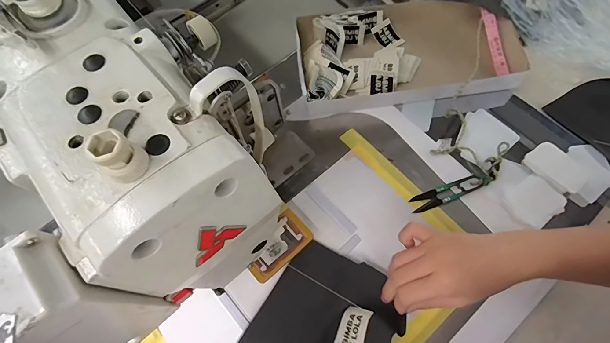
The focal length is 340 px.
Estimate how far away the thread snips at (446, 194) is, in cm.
43.3
